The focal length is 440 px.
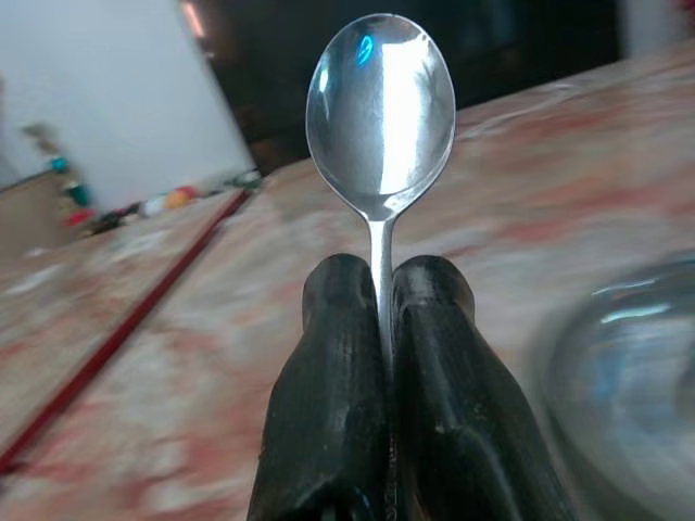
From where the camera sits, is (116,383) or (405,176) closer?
(405,176)

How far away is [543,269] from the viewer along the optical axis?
0.312m

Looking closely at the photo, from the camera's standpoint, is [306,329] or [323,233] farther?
[323,233]

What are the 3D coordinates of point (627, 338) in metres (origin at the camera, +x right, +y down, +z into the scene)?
(0.125, 0.036, 0.193)

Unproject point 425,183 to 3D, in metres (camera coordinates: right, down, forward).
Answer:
(0.020, -0.019, 0.114)

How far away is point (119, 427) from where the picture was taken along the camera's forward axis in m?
0.312

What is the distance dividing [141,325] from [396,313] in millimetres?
422

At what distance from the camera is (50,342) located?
50.1 centimetres

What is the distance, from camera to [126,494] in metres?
0.253

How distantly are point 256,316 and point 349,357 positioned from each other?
12.99 inches

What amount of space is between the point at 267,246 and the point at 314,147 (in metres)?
0.408

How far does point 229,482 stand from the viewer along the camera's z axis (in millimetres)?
237

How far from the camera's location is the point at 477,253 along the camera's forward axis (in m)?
0.359

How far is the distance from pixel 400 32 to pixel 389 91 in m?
0.017

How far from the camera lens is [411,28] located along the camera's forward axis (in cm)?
11.8

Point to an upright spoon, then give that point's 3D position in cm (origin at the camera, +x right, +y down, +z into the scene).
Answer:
(381, 110), at (1.0, -4.0, 11.9)

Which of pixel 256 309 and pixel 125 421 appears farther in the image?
pixel 256 309

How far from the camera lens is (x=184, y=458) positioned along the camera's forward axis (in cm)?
26.4
